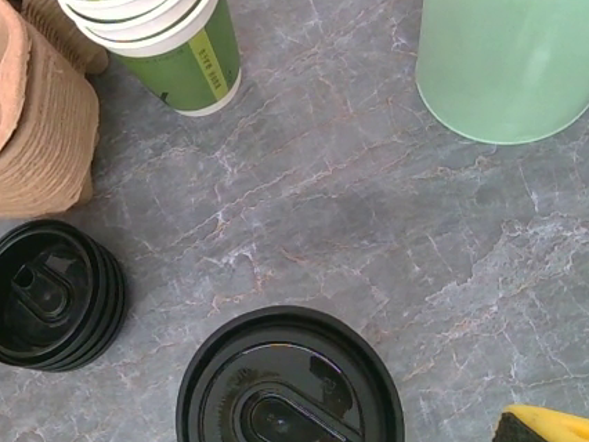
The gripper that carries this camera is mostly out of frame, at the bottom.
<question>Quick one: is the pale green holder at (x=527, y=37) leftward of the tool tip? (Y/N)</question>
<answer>N</answer>
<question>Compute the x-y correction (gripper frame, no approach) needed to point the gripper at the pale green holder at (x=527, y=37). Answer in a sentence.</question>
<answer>To center the pale green holder at (x=527, y=37) on the tool axis, the gripper moves 133 mm to the right and 44 mm up.</answer>
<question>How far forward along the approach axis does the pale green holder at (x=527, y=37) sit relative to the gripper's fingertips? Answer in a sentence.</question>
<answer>Measured along the approach axis, the fingertips are short of the pale green holder at (x=527, y=37) by 178 mm.</answer>
